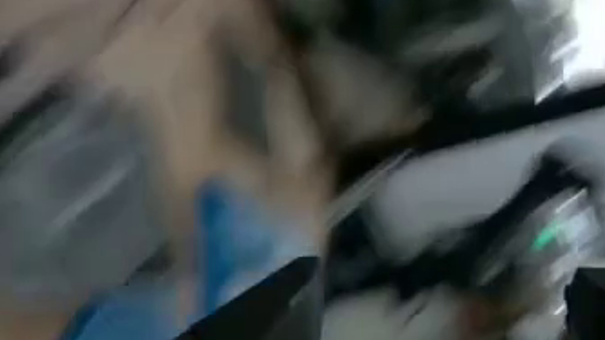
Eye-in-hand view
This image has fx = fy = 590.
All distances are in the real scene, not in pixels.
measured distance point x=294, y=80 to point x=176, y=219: 29.3 cm
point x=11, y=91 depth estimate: 27.3 cm
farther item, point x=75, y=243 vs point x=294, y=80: point x=294, y=80
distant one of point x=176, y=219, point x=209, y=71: point x=209, y=71
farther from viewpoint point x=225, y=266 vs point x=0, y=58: point x=225, y=266
